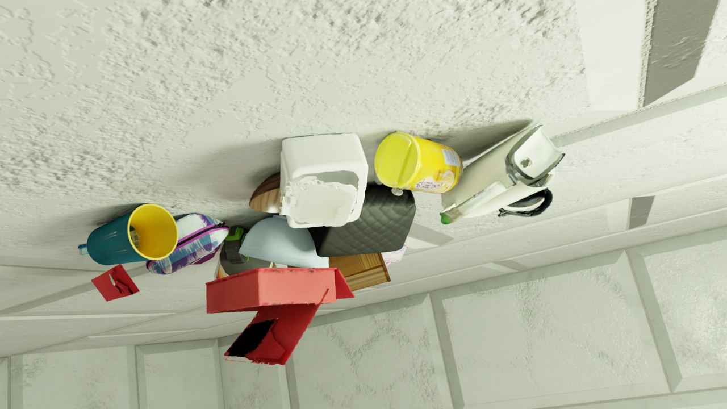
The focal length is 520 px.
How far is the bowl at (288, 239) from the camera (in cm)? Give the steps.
Edge pixels: (243, 239), (328, 259)
True size ≈ 14.6 cm
Size in pixels = √((328 − 243)² + (259 − 239)²) = 87 px
Depth = focal length × true size / size in pixels = 520 × 14.6 / 87 = 87.3 cm
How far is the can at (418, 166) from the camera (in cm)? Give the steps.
Edge pixels: (375, 154), (458, 179)
True size ≈ 11.0 cm
Size in pixels = √((458 − 375)² + (179 − 154)²) = 87 px
Depth = focal length × true size / size in pixels = 520 × 11.0 / 87 = 65.7 cm
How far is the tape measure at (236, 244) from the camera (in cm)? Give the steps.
Edge pixels: (235, 225), (235, 263)
True size ≈ 6.6 cm
Size in pixels = 263 − 225 = 38 px
Depth = focal length × true size / size in pixels = 520 × 6.6 / 38 = 90.3 cm
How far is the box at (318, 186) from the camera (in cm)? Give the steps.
Edge pixels: (323, 134), (323, 226)
True size ≈ 10.7 cm
Size in pixels = 226 − 134 = 92 px
Depth = focal length × true size / size in pixels = 520 × 10.7 / 92 = 60.5 cm
